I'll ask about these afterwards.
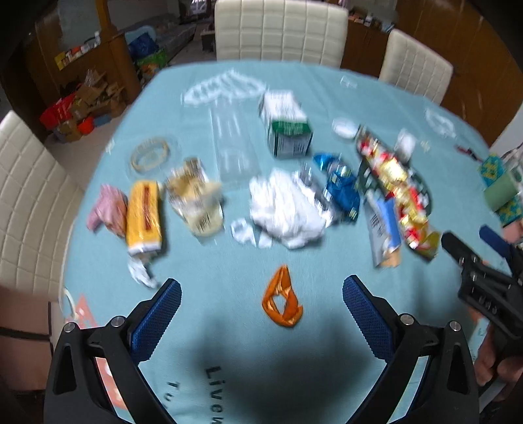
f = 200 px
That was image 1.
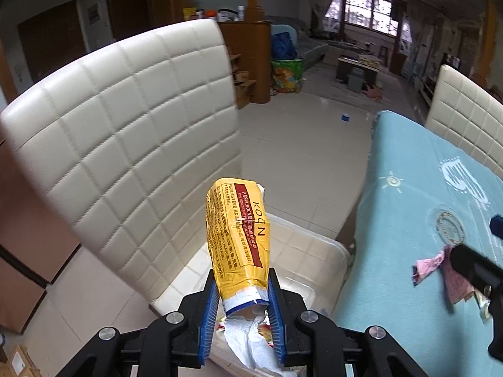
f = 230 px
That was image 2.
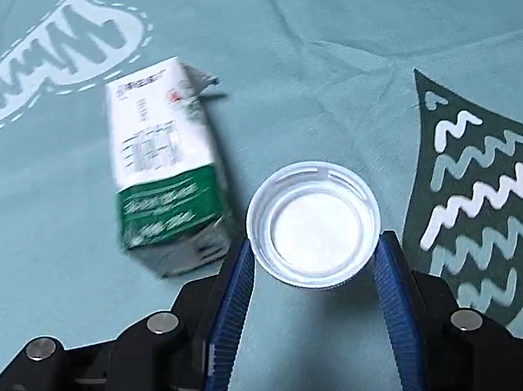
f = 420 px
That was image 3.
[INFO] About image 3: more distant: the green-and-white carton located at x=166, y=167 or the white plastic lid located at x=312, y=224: the green-and-white carton
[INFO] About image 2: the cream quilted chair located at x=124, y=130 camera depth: 265 millimetres
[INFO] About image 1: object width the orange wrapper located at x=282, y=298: 30 millimetres
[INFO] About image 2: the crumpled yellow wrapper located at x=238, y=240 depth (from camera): 109 millimetres
